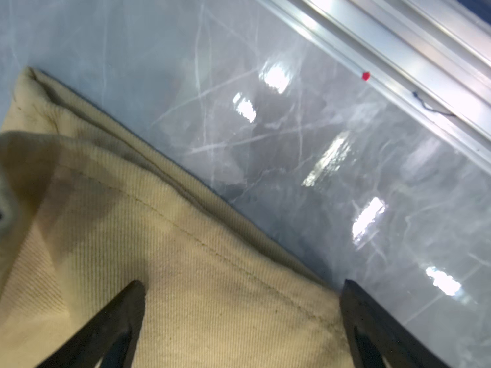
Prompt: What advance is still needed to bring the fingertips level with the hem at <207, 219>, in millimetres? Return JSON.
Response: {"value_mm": 15}

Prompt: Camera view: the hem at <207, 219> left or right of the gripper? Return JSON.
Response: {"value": "left"}

